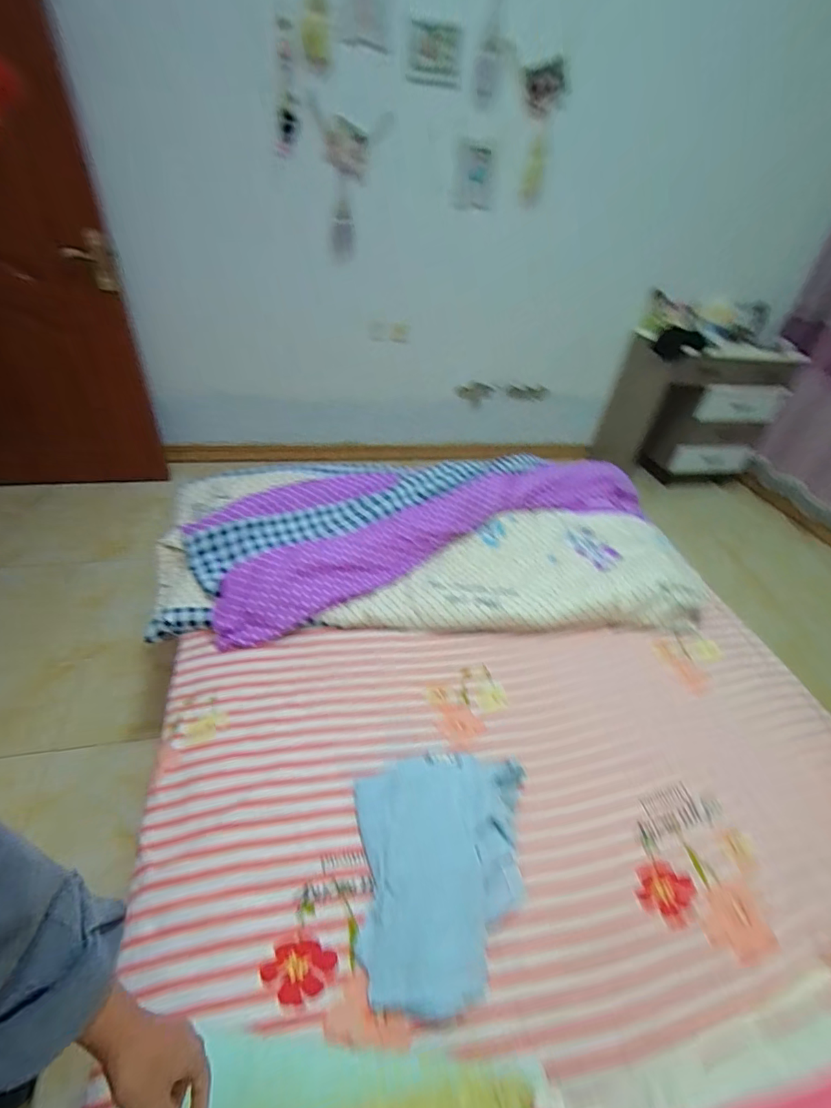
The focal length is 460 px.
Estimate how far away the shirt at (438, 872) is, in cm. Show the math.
Endpoints: (438, 755), (438, 1023)
Real size ~ 43.6 cm
Apparent size = 1023 - 755 = 268 px
Distance = focal length * real size / apparent size = 460 * 43.6 / 268 = 74.8 cm
